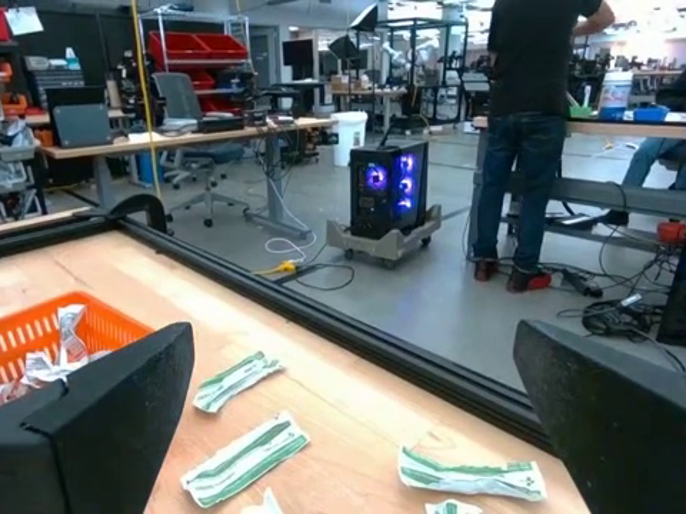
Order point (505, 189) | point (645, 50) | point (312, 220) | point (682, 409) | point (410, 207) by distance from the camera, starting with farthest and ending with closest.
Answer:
point (645, 50) → point (312, 220) → point (410, 207) → point (505, 189) → point (682, 409)

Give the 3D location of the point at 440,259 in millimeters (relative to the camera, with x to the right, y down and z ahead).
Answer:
(501, 11, 2445)

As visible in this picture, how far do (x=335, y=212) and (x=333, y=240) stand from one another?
67.9 centimetres

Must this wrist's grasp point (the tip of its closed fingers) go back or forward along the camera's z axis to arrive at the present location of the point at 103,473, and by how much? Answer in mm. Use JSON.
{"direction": "back", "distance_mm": 42}

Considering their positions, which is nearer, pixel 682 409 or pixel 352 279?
pixel 682 409

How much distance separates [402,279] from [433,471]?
194.7 cm

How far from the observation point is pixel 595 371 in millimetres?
84

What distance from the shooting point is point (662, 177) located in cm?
234.8

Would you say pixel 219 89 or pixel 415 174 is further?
pixel 219 89

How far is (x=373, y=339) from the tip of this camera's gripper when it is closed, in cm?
30.7

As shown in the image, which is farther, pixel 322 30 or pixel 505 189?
pixel 322 30

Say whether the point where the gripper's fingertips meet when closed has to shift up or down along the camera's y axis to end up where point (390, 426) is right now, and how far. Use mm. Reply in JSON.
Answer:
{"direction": "down", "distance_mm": 99}

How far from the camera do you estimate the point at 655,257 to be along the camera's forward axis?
2220 millimetres

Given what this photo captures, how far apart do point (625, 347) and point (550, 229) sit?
0.626m

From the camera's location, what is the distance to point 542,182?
1.877 m

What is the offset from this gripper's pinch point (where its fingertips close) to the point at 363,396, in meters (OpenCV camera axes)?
(0.014, 0.089, 0.249)

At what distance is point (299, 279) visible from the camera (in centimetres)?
223.3

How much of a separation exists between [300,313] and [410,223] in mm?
2051

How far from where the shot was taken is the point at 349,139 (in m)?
3.468

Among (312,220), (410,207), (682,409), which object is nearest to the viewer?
(682,409)

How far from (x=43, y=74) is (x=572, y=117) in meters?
3.204

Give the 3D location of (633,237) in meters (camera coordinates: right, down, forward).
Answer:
(1.225, -0.081, 2.047)

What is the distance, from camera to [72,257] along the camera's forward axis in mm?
617

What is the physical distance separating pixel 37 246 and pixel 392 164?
180.7 centimetres

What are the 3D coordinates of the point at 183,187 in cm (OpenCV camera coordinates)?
(-126.0, -54.7, 356.1)

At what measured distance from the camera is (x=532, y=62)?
5.790 ft

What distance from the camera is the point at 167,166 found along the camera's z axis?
130.20 inches
